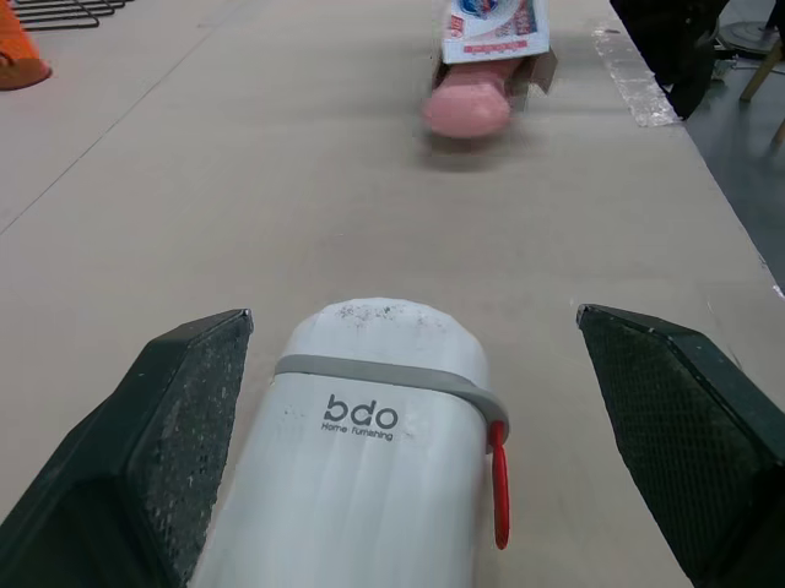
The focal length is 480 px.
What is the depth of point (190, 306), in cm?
21.0
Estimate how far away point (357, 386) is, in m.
0.130
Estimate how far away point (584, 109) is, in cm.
31.3
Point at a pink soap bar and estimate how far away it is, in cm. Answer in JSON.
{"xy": [466, 103], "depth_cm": 27.1}
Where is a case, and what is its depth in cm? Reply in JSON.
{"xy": [362, 466], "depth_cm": 11.3}
